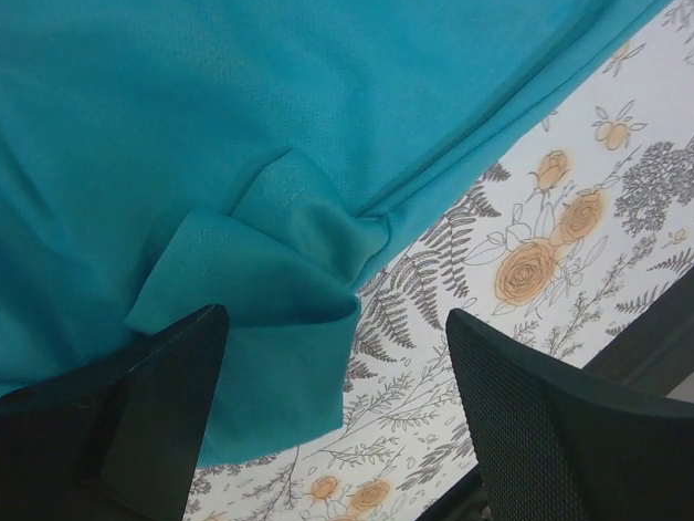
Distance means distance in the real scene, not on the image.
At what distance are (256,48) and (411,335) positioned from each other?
0.153 meters

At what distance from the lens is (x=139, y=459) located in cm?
8.4

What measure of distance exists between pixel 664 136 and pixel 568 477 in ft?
0.746

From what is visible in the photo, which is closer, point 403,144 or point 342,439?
point 403,144

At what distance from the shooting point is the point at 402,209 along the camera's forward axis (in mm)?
172

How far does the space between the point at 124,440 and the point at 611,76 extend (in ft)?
0.763

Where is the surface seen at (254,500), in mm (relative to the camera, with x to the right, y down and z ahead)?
(-53, 138, 245)

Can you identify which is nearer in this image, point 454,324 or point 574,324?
point 454,324

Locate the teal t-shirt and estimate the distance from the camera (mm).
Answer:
[269, 261], 153 mm

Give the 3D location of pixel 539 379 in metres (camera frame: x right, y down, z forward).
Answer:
(0.038, 0.023, 0.085)

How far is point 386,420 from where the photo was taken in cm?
25.3

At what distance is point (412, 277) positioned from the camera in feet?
0.689

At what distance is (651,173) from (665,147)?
0.014 m

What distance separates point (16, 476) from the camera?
0.055 m

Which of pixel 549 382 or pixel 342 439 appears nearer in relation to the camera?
pixel 549 382

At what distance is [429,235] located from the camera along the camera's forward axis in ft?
0.664

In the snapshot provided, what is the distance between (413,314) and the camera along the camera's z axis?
0.726 feet

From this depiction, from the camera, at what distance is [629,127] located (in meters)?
0.216
